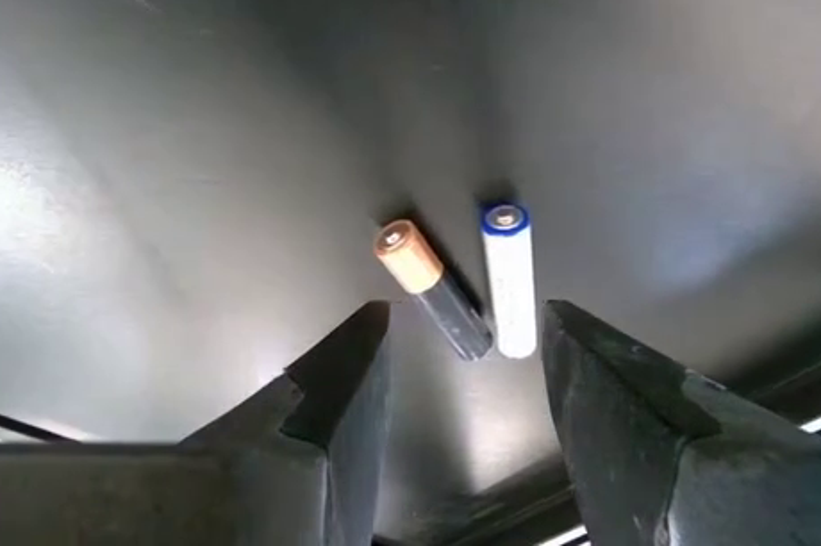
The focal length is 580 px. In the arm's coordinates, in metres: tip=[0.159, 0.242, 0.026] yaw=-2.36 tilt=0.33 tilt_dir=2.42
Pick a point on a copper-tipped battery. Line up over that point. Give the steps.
Copper-tipped battery: at (429, 286)
Spot straight below the gripper: (447, 230)
Offset right in the picture ≈ -0.004 m
Offset up in the picture ≈ -0.007 m
Picture right, in the arm's axes = (cos(yaw), sin(yaw)) = (cos(-2.36), sin(-2.36)) = (-0.710, -0.704)
Picture up, in the arm's axes = (-sin(yaw), cos(yaw)) = (0.704, -0.710)
Move = offset right × picture right + offset up × picture up = -0.004 × (-0.710, -0.704) + (-0.007) × (0.704, -0.710) = (-0.002, 0.008) m
New position = tip + move = (0.159, 0.242) + (-0.002, 0.008) = (0.157, 0.250) m
Length of the move = √((-0.002)² + 0.008²) = 0.008 m
Lined up already (within 0.02 m)? 0.008 < 0.02, so yes
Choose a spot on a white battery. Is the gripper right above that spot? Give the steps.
White battery: at (509, 277)
Spot straight below the gripper: (447, 230)
Offset right in the picture ≈ 0.013 m
Offset up in the picture ≈ -0.006 m
Picture right, in the arm's axes = (cos(yaw), sin(yaw)) = (cos(-2.36), sin(-2.36)) = (-0.710, -0.704)
Picture up, in the arm's axes = (-sin(yaw), cos(yaw)) = (0.704, -0.710)
Move = offset right × picture right + offset up × picture up = 0.013 × (-0.710, -0.704) + (-0.006) × (0.704, -0.710) = (-0.013, -0.005) m
New position = tip + move = (0.159, 0.242) + (-0.013, -0.005) = (0.146, 0.237) m
Length of the move = √((-0.013)² + (-0.005)²) = 0.014 m
Lined up (within 0.02 m)? 0.014 < 0.02, so yes
